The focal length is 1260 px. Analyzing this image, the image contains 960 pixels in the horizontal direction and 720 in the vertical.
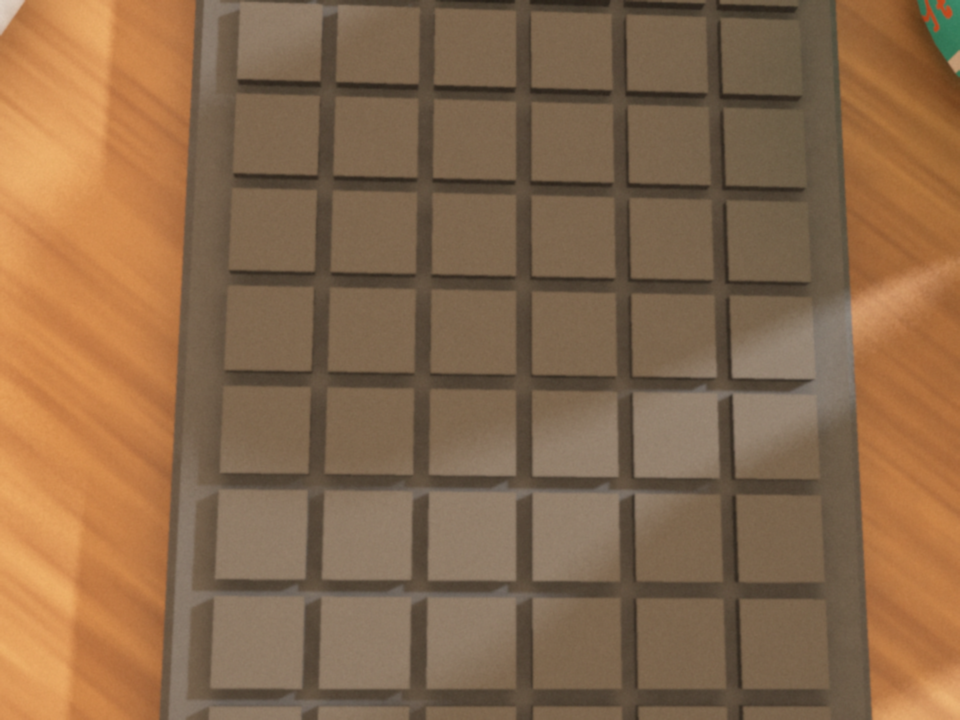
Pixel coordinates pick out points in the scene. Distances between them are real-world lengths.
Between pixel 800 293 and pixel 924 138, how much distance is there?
0.171ft

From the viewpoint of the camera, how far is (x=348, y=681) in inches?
8.76

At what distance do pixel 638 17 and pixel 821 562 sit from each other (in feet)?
0.37

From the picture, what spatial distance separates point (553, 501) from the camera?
0.23 meters

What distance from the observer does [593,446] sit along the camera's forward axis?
23.3 centimetres

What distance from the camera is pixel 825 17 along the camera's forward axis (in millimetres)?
255

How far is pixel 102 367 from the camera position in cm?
24.7

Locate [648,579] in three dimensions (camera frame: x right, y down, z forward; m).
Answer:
(0.031, 0.040, 0.229)

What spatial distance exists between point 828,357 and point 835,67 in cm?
6.0

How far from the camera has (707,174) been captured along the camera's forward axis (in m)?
0.24

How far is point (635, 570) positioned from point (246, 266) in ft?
0.30

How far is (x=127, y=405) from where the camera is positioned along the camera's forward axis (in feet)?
0.81

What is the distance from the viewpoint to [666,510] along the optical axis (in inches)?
9.12

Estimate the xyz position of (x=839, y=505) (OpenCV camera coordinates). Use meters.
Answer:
(0.068, 0.027, 0.237)

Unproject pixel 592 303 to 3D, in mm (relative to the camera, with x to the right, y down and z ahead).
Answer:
(21, -11, 238)

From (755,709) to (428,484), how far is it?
7.2 centimetres

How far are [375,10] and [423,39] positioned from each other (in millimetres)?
11

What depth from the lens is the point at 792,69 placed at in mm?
250
